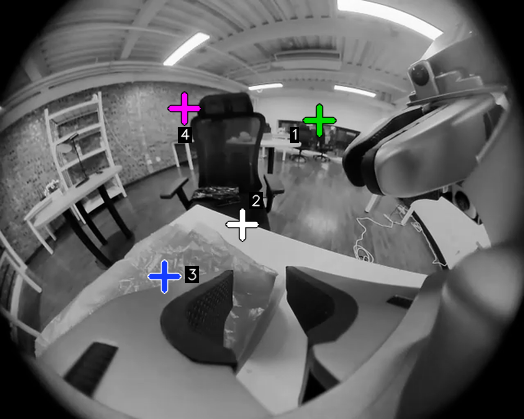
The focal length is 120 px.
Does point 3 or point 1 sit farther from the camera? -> point 1
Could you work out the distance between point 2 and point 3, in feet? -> 0.4
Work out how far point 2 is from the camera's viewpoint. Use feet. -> 0.6
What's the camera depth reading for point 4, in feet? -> 8.6
